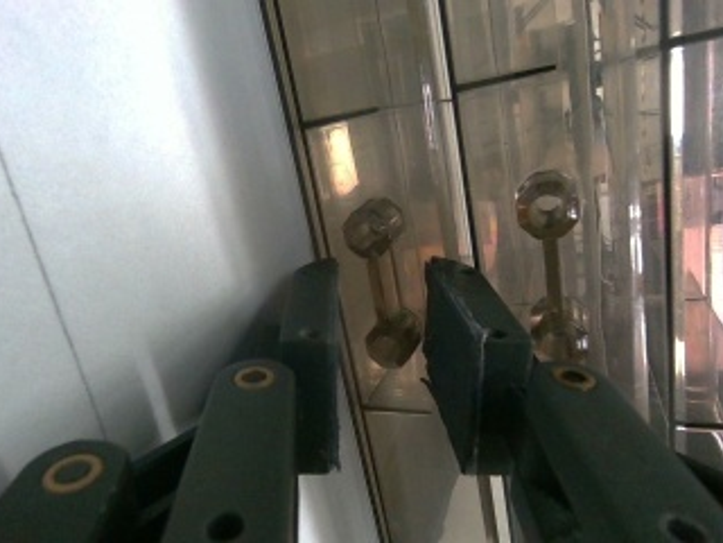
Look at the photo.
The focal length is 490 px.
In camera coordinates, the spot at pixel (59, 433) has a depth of 5.8 centimeters.
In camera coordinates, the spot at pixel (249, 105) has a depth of 9.6 centimeters.
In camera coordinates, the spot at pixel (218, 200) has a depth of 8.7 centimeters.
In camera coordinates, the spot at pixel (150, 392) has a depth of 7.1 centimeters.
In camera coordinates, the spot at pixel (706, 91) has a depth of 8.0 centimeters.
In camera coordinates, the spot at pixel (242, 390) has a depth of 6.1 centimeters.
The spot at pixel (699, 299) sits 8.9 centimeters from the camera.
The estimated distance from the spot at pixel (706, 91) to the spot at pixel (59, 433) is 10.6 centimeters.
